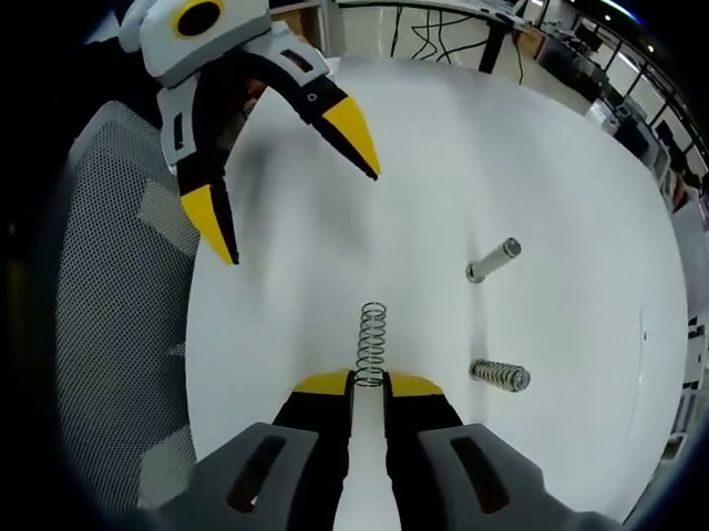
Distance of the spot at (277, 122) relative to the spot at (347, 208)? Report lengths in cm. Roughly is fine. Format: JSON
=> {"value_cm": 16}
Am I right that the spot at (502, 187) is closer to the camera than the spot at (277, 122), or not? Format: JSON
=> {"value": true}
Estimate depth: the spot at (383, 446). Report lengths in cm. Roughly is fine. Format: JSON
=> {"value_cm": 14}
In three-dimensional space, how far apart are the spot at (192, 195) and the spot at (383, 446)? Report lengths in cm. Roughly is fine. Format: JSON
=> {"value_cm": 21}
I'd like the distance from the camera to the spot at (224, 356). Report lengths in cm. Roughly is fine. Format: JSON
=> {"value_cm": 16}
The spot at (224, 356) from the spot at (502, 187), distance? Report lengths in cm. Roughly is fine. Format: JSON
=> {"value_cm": 30}
